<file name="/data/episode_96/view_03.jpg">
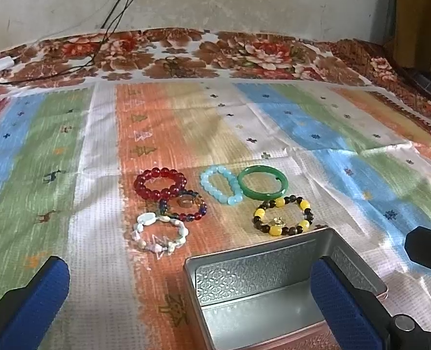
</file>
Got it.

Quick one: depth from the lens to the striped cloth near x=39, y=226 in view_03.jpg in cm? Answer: 30.9 centimetres.
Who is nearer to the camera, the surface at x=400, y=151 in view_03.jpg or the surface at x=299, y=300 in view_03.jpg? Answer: That's the surface at x=299, y=300 in view_03.jpg.
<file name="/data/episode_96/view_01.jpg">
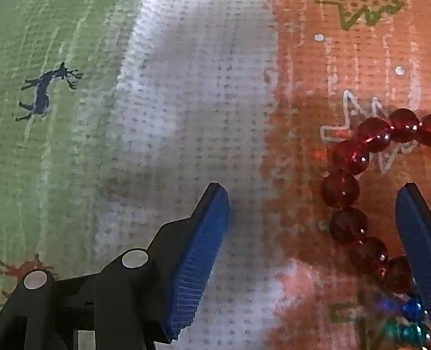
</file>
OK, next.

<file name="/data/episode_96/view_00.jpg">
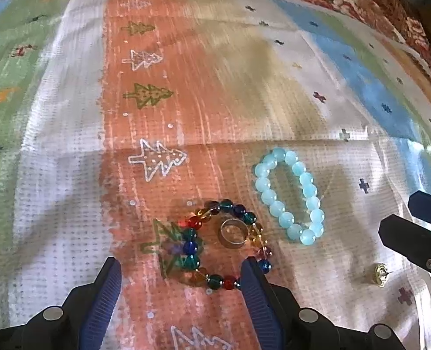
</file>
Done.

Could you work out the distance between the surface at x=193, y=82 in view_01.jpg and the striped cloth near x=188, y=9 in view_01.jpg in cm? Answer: My estimate is 4.0 centimetres.
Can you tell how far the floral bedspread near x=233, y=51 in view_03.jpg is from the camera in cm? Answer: I'd estimate 101.4 centimetres.
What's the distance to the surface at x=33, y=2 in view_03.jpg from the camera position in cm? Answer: Approximately 82.4 centimetres.
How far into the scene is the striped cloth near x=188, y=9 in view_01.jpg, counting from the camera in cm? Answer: 15.5 centimetres from the camera.
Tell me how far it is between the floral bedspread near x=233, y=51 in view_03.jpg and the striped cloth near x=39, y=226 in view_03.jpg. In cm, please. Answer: The distance is about 91.3 centimetres.
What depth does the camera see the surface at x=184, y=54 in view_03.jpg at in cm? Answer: I'd estimate 96.6 centimetres.
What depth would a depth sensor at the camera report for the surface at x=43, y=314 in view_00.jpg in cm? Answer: 6.2 centimetres from the camera.
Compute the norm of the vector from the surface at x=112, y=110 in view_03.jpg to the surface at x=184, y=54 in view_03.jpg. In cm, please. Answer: Around 47.5 centimetres.
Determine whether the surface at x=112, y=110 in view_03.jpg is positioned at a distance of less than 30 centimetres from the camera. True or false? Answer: false
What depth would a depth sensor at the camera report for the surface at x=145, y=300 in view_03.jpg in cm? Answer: Approximately 25.3 centimetres.
